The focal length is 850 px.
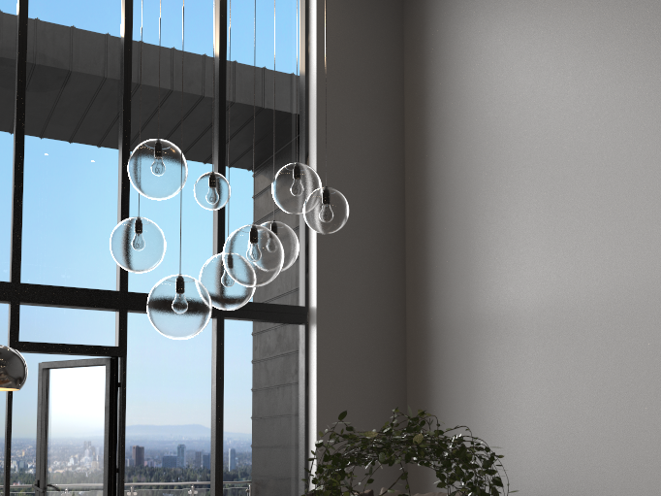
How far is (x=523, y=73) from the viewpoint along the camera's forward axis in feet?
23.0

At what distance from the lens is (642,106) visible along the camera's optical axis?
583 cm

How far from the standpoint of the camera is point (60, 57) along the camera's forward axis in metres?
7.40

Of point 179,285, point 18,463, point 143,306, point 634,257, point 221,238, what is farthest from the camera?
point 18,463

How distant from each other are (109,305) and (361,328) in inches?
90.6

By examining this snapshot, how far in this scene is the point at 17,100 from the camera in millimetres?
7041

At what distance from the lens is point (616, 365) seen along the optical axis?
18.6ft

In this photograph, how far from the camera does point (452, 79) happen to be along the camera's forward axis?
7.91 metres

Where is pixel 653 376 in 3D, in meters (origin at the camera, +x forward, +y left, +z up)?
(5.40, -2.07, -0.82)

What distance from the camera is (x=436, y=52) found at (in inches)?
323

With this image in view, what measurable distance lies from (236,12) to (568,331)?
14.2ft

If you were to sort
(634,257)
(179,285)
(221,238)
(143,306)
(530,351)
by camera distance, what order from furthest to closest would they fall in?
(221,238), (143,306), (530,351), (634,257), (179,285)

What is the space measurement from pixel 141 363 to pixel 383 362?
224 centimetres

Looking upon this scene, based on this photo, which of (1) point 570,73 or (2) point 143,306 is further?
(2) point 143,306

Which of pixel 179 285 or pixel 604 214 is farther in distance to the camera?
pixel 604 214

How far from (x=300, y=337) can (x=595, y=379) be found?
2910 mm

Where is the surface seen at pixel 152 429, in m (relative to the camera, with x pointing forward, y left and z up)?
(7.04, 1.51, -1.53)

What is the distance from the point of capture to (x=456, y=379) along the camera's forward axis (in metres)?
7.27

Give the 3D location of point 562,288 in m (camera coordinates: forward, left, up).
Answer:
(6.26, -1.69, -0.30)

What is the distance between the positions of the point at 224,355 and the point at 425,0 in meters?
3.86

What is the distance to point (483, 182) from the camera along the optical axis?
7293 millimetres

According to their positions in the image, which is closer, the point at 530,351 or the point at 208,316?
the point at 208,316

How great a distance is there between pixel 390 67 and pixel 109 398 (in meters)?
4.18
